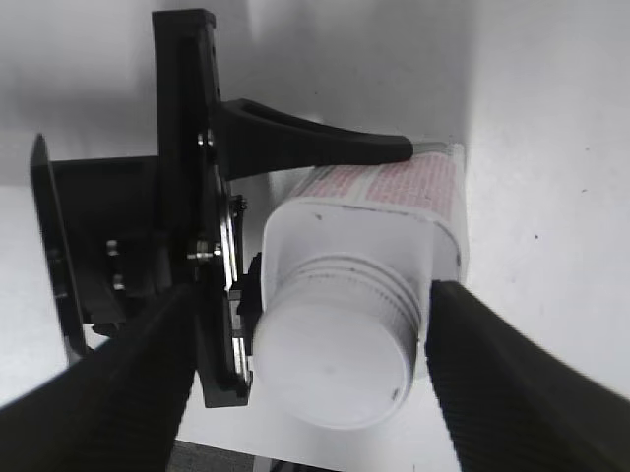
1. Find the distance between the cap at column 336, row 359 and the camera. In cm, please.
Its depth is about 10.5 centimeters.
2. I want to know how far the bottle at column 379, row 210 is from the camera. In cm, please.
Looks like 12.4 centimeters.
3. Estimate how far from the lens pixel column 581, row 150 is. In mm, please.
Roughly 182 millimeters from the viewpoint.
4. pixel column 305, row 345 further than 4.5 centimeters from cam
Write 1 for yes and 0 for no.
1
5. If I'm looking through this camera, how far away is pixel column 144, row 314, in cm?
About 10.0 centimeters.
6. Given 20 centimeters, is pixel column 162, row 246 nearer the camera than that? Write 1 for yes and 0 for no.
1
